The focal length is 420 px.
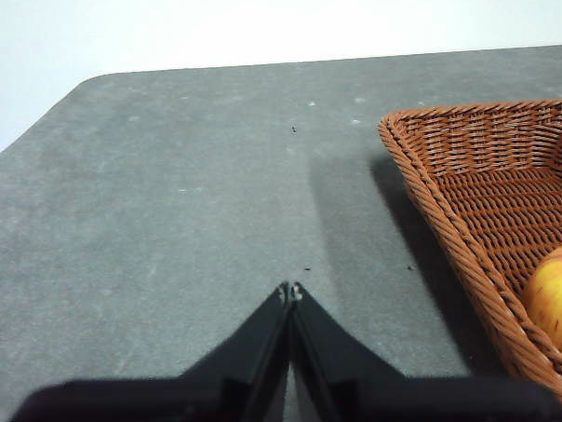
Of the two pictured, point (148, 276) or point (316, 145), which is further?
point (316, 145)

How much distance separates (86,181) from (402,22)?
1.827 feet

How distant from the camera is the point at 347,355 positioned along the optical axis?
8.6cm

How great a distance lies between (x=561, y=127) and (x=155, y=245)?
0.364 m

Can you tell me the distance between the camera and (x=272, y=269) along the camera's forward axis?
0.308 meters

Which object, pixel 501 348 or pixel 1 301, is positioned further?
pixel 1 301

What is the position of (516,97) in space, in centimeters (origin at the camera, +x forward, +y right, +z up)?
(54.4, 30.5, 14.7)

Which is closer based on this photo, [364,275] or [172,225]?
[364,275]

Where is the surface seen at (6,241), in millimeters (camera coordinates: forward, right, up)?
(355, -227, -25)

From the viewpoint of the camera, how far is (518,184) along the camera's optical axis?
14.17 inches

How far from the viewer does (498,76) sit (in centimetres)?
61.1

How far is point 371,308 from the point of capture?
272 mm

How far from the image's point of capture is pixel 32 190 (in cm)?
42.1

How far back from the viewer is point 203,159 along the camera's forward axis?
456 mm

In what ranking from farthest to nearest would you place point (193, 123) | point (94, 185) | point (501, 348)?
point (193, 123) → point (94, 185) → point (501, 348)

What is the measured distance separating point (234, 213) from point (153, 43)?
463mm

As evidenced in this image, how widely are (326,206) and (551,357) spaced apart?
0.226 metres

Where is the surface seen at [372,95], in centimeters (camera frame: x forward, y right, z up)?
(58.2, 12.7, 15.9)

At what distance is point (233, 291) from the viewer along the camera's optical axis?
0.294 metres

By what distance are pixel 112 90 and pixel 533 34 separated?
2.310 feet

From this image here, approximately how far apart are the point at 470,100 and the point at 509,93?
56 millimetres

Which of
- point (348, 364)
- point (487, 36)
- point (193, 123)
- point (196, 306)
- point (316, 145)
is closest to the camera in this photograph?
point (348, 364)

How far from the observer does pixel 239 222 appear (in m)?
0.359
